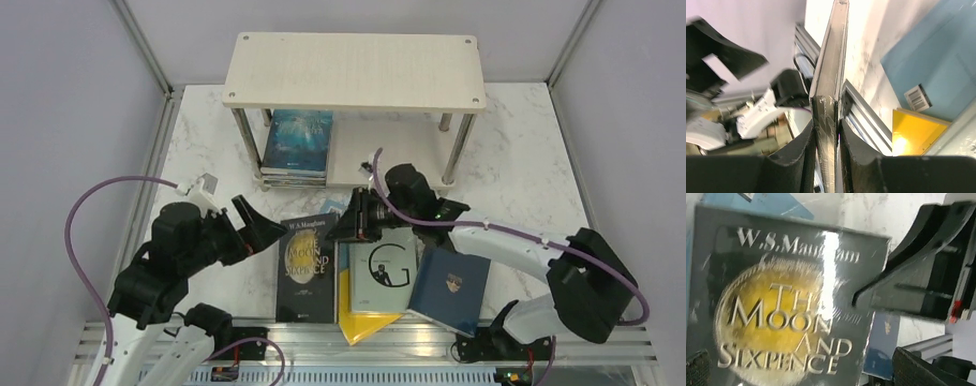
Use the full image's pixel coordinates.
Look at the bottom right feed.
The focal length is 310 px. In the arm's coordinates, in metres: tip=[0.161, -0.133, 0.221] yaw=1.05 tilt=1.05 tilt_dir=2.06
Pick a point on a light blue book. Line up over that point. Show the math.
Light blue book: pixel (728, 198)
Spot straight below the gripper: (700, 334)
Gap right in the image: about 0.077 m
Gap up in the image: about 0.142 m
Image right, in the arm's axes = (cos(yaw), sin(yaw)) = (cos(1.05), sin(1.05)) = (0.498, 0.867)
Image up, in the arm's axes = (-sin(yaw), cos(yaw)) = (-0.867, 0.498)
Move = gap right * image right + gap up * image up = 0.077 * (0.498, 0.867) + 0.142 * (-0.867, 0.498) = (-0.085, 0.137) m
Target = tip + move = (0.161, -0.133) + (-0.085, 0.137) = (0.076, 0.004) m
Length of the move = sqrt((-0.085)^2 + 0.137^2) = 0.161 m
Lined up already (within 0.02 m)? 0.161 >= 0.02, so no
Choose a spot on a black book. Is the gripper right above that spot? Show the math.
Black book: pixel (783, 338)
Spot straight below the gripper: (700, 334)
Gap right in the image: about 0.057 m
Gap up in the image: about -0.005 m
Image right, in the arm's axes = (cos(yaw), sin(yaw)) = (cos(1.05), sin(1.05)) = (0.498, 0.867)
Image up, in the arm's axes = (-sin(yaw), cos(yaw)) = (-0.867, 0.498)
Move = gap right * image right + gap up * image up = 0.057 * (0.498, 0.867) + (-0.005) * (-0.867, 0.498) = (0.033, 0.047) m
Target = tip + move = (0.161, -0.133) + (0.033, 0.047) = (0.194, -0.086) m
Length of the move = sqrt(0.033^2 + 0.047^2) = 0.057 m
Lined up (within 0.02 m)? 0.057 >= 0.02, so no
